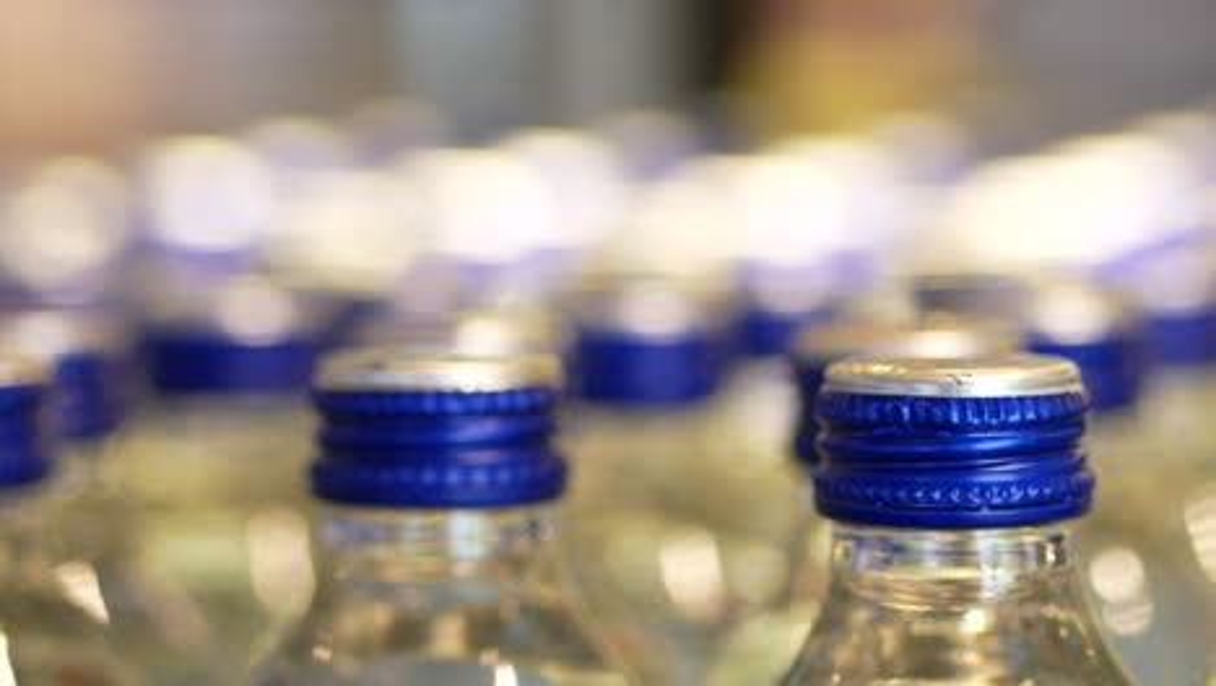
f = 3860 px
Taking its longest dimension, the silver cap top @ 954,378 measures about 1.0 in.
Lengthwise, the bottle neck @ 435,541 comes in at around 1.1 in.
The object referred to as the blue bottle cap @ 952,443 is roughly 1.1 in long.
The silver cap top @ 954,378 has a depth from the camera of 15.8 in.
